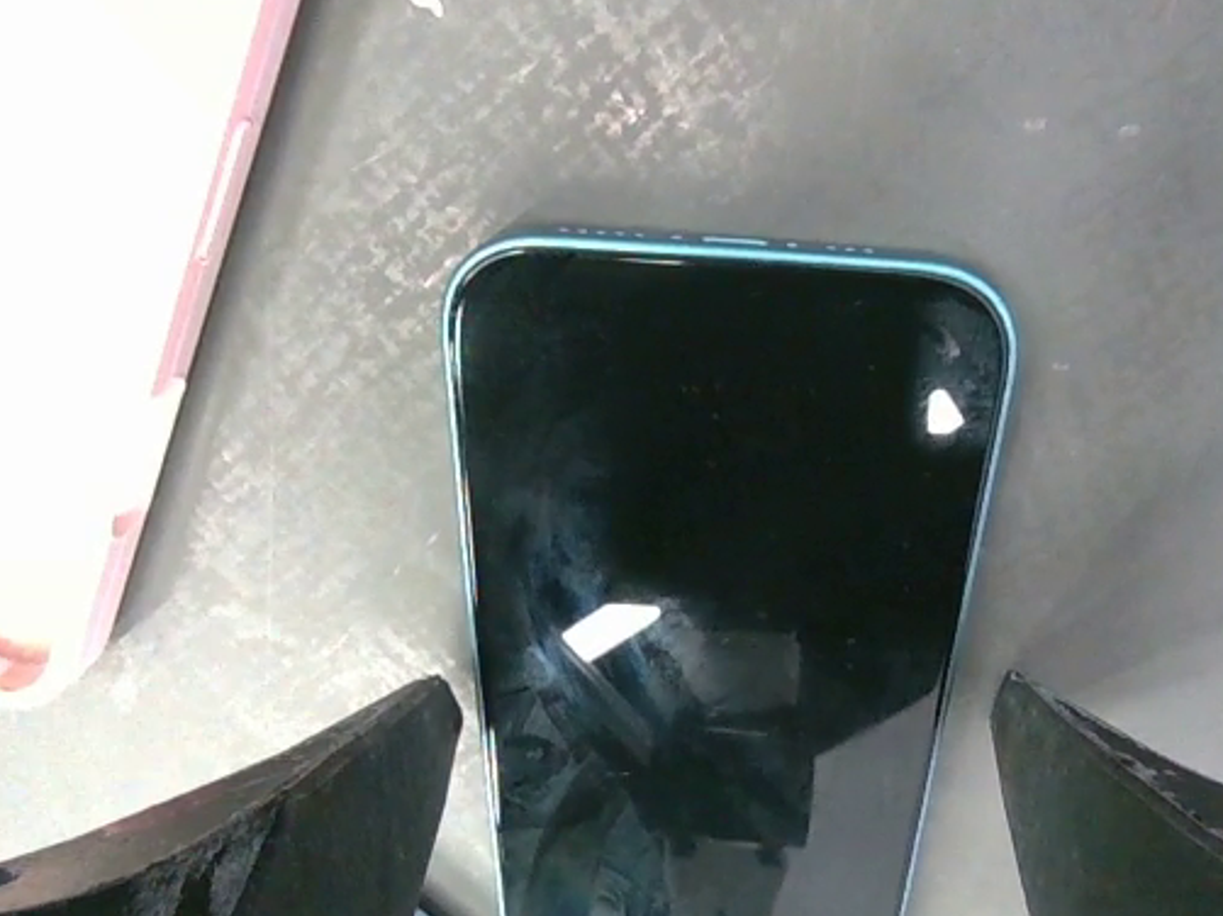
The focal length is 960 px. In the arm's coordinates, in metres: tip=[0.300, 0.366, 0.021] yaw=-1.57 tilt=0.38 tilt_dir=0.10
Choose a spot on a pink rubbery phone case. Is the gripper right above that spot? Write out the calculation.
Pink rubbery phone case: at (118, 86)
Going straight down, the gripper lands at: (723, 697)
Gap right in the picture ≈ -0.070 m
Gap up in the picture ≈ 0.085 m
Picture right, in the arm's axes = (cos(yaw), sin(yaw)) = (cos(-1.57), sin(-1.57)) = (0.001, -1.000)
Picture up, in the arm's axes = (-sin(yaw), cos(yaw)) = (1.000, 0.001)
Move = gap right × picture right + gap up × picture up = -0.070 × (0.001, -1.000) + 0.085 × (1.000, 0.001) = (0.085, 0.070) m
Target = tip + move = (0.300, 0.366) + (0.085, 0.070) = (0.385, 0.436) m
Length of the move = √(0.085² + 0.070²) = 0.110 m
Lined up (within 0.02 m)? 0.110 ≥ 0.02, so no
